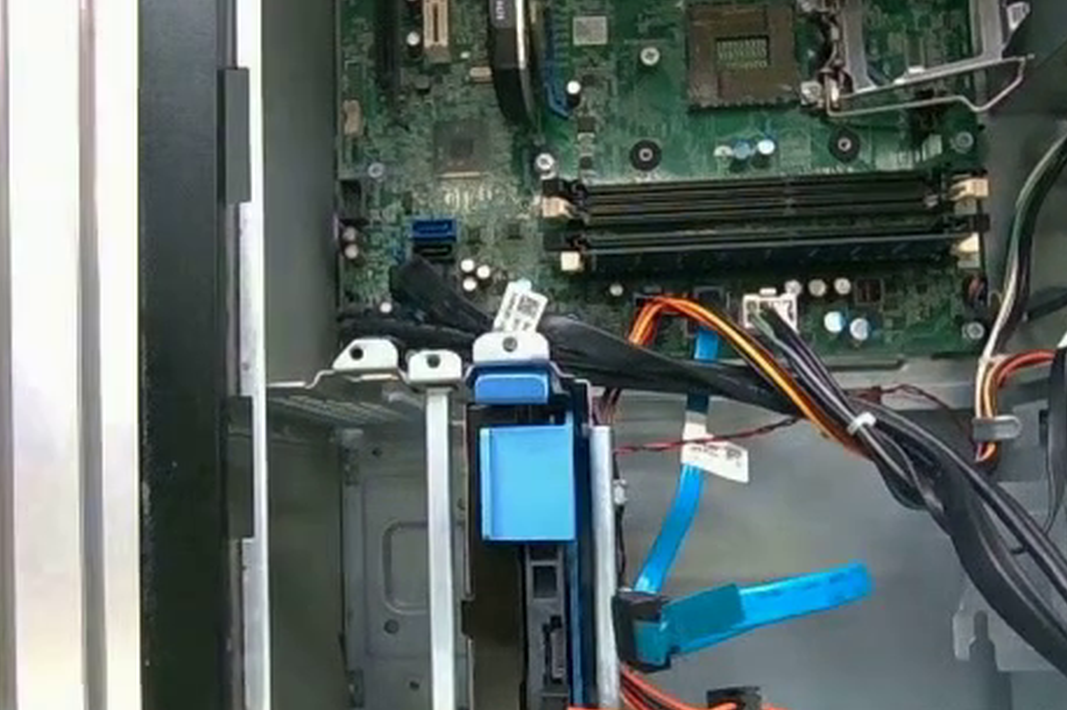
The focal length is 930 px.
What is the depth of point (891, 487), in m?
0.291
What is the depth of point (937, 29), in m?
0.347
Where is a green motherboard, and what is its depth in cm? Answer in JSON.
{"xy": [676, 45], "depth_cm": 35.6}
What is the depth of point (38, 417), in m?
0.391
